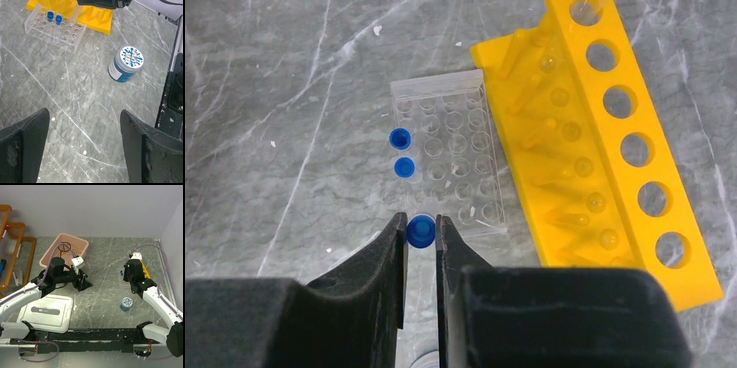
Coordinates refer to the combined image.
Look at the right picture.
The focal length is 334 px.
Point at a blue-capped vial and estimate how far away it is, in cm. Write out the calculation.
Pixel: (420, 229)
Edge pixels: (420, 215), (420, 248)
Size in pixels = 248 - 215 = 33 px
Real size ≈ 1.4 cm
Depth = focal length * real size / size in pixels = 334 * 1.4 / 33 = 14.2 cm
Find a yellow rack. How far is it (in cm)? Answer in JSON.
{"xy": [605, 153], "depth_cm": 20.4}
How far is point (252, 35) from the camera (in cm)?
30.7
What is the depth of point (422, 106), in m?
0.296
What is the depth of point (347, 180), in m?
0.294
